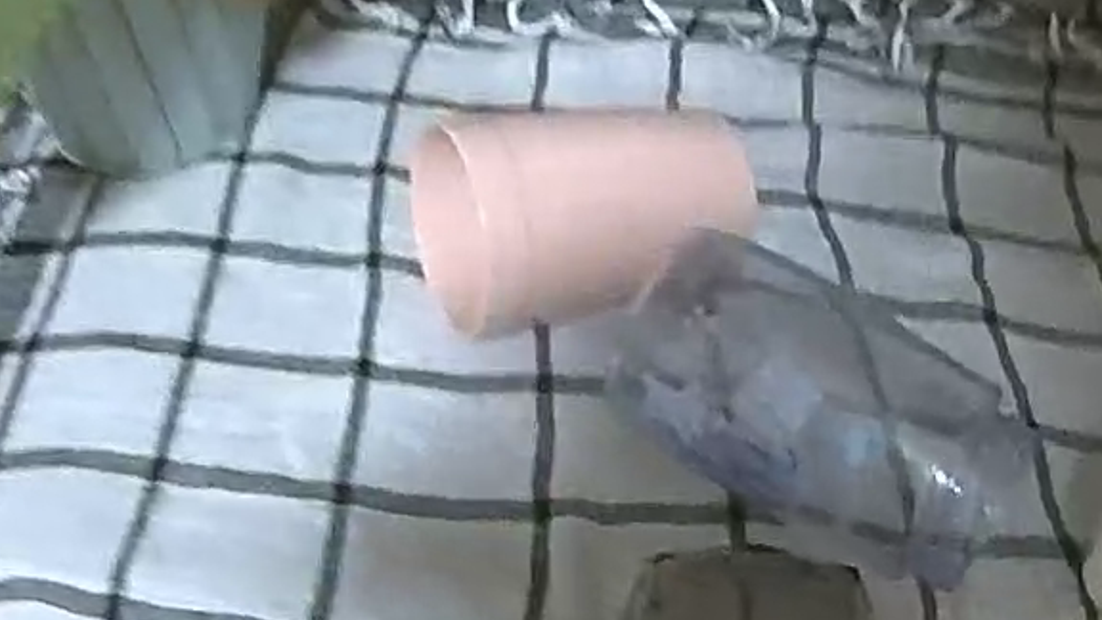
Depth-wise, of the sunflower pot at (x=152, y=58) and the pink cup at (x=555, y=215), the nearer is the pink cup.
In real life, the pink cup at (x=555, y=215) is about 4.7 in long.
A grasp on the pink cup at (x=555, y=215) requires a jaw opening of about 2.7 in.
